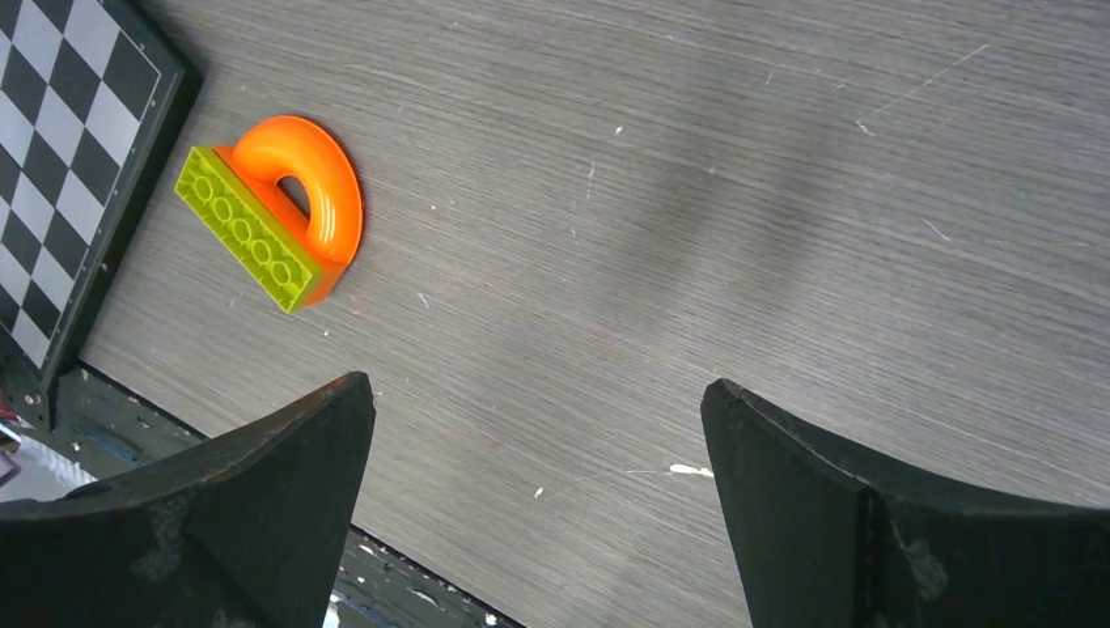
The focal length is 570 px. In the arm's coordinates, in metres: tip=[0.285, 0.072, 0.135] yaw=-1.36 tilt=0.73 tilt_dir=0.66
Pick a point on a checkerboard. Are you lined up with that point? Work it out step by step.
Checkerboard: at (94, 72)
Where the gripper would land if lowered straight down: (639, 300)
Gap right in the image ~ -0.323 m
Gap up in the image ~ 0.118 m
Image right, in the arm's axes = (cos(yaw), sin(yaw)) = (cos(-1.36), sin(-1.36)) = (0.209, -0.978)
Image up, in the arm's axes = (-sin(yaw), cos(yaw)) = (0.978, 0.209)
Move = gap right * image right + gap up * image up = -0.323 * (0.209, -0.978) + 0.118 * (0.978, 0.209) = (0.048, 0.341) m
Goal = tip + move = (0.285, 0.072) + (0.048, 0.341) = (0.333, 0.413) m
Distance to move = sqrt(0.048**2 + 0.341**2) = 0.344 m
Lined up (within 0.02 m)? 0.344 >= 0.02, so no
